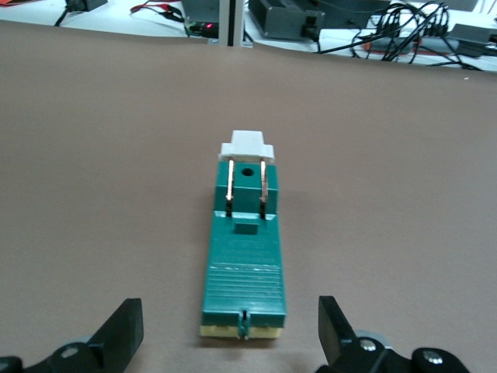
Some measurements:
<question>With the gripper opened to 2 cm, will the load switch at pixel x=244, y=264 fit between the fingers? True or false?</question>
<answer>false</answer>
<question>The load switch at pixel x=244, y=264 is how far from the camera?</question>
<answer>16.4 cm</answer>
